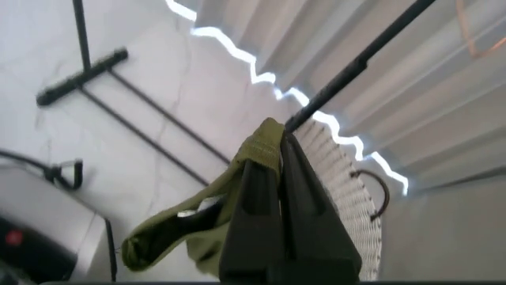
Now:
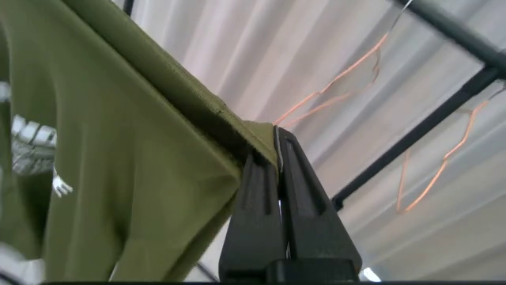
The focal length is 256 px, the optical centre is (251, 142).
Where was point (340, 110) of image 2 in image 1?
out of view
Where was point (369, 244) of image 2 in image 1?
[383, 131]
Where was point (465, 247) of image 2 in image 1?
[484, 130]
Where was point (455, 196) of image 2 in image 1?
[490, 76]
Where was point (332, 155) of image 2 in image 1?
[355, 35]
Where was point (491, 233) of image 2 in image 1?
out of view
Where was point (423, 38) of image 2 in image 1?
out of view
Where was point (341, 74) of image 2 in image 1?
out of view
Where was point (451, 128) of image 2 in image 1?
out of view
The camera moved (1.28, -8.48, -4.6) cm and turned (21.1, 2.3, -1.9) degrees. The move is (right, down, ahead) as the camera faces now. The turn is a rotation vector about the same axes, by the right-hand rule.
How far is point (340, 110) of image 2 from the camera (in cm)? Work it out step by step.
In image 1: out of view, so can't triangulate
Depth by eye ≈ 112.1 cm
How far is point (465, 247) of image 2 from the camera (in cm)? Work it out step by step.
In image 1: (484, 130)
Lens distortion: too large to triangulate
Depth by eye ≈ 113.1 cm
